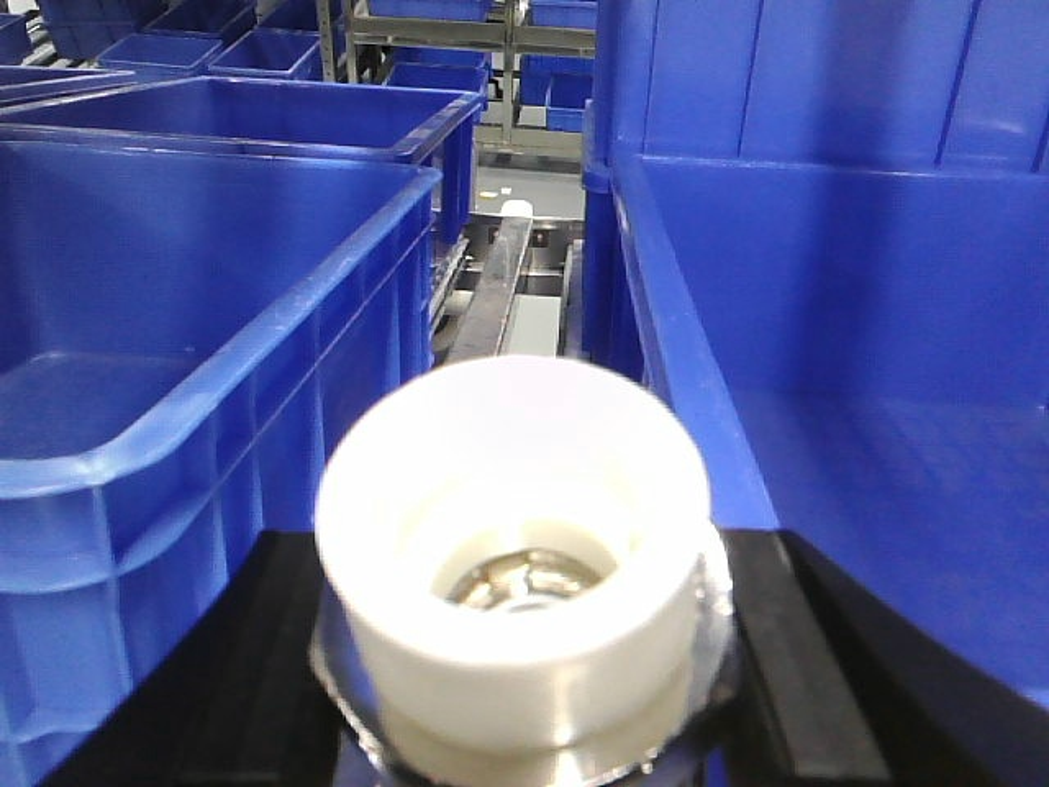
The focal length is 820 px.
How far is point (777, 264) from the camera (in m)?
0.556
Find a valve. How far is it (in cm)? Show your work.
Location: (517, 540)
Edge pixels: (323, 571), (728, 571)
Size in pixels = 728 − 323 = 405 px
Actual size ≈ 4.8 cm
Depth = focal length × actual size / size in pixels = 820 × 4.8 / 405 = 9.7 cm
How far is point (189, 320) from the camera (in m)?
0.610
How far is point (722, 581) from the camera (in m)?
0.099
